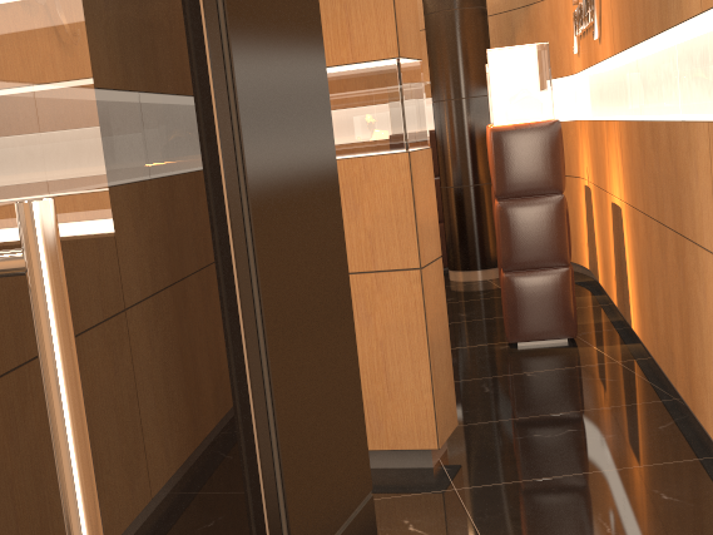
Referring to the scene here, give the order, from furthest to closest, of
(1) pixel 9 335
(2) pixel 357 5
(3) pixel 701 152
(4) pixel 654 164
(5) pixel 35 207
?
1. (4) pixel 654 164
2. (2) pixel 357 5
3. (3) pixel 701 152
4. (1) pixel 9 335
5. (5) pixel 35 207

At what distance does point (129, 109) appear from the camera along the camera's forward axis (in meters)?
1.11

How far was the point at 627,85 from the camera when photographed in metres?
6.55

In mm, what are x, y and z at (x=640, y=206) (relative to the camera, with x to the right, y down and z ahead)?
(1613, -347, 6364)

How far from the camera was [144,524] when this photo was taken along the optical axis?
3.40 feet

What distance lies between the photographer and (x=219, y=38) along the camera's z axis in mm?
1467

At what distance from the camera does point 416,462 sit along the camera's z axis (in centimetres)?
512

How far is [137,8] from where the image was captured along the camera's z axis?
1.17 m

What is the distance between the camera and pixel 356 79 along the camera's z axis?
192 inches

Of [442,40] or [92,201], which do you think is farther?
[442,40]

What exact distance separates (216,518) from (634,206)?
569 centimetres

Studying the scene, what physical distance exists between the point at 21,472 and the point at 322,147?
1.09m

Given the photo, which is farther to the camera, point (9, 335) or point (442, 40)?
point (442, 40)

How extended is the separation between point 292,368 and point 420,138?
3564 millimetres

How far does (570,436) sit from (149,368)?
450cm

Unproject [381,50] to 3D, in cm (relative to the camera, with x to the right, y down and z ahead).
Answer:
(11, -93, 483)

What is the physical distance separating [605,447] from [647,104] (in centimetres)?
185

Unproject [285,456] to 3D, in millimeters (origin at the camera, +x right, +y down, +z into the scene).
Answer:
(-101, 266, 1553)

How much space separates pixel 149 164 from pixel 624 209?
20.6 ft

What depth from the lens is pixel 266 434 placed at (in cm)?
153

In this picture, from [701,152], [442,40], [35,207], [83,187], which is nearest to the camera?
[35,207]

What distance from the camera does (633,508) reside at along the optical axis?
4321 millimetres

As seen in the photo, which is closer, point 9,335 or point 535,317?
point 9,335
